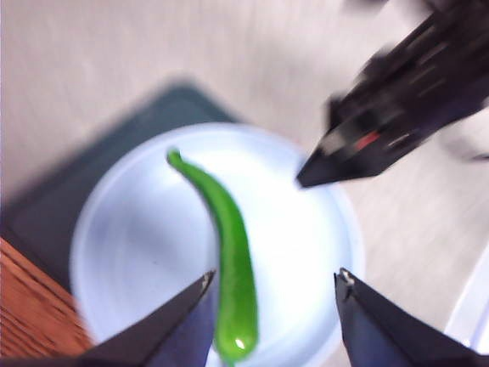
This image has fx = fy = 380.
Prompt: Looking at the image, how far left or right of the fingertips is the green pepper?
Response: 27 mm to the left

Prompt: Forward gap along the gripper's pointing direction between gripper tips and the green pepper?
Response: 95 mm

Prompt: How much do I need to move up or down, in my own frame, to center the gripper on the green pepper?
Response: 93 mm down

